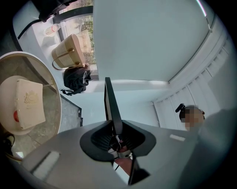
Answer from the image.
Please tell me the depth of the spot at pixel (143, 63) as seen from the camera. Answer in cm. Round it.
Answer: 71
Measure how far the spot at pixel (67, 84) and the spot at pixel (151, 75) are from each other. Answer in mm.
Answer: 1363
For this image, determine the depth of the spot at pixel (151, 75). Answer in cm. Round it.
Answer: 97
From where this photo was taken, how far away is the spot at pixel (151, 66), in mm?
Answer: 752
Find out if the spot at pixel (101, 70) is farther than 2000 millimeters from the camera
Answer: Nope
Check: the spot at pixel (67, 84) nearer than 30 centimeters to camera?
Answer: Nope
